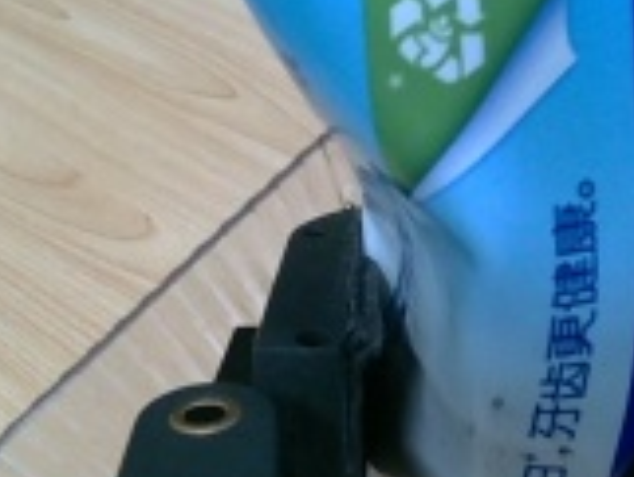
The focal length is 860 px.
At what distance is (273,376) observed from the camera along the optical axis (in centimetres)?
7.8

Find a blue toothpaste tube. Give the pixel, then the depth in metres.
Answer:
[557,175], 0.057 metres

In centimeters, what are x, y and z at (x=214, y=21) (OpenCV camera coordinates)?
(-4.1, -8.9, 35.8)

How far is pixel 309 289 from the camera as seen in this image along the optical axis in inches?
3.46

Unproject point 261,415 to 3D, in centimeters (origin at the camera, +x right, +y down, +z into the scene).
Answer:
(-0.5, 1.5, 7.4)

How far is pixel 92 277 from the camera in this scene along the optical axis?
0.296 metres

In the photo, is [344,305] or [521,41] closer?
[521,41]

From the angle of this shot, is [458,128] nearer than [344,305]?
Yes

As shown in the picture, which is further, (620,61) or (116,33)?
(116,33)

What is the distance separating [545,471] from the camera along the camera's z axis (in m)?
0.071

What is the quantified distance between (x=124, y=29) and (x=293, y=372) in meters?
0.315

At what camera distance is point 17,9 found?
388mm

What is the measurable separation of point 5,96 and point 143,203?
0.090m

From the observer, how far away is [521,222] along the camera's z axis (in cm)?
5.9

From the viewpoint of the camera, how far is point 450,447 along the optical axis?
0.246 ft

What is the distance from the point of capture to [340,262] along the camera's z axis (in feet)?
0.306

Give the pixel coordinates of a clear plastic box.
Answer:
(163,372)

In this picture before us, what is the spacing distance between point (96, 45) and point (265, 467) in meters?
0.323

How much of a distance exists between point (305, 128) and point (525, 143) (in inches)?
10.28
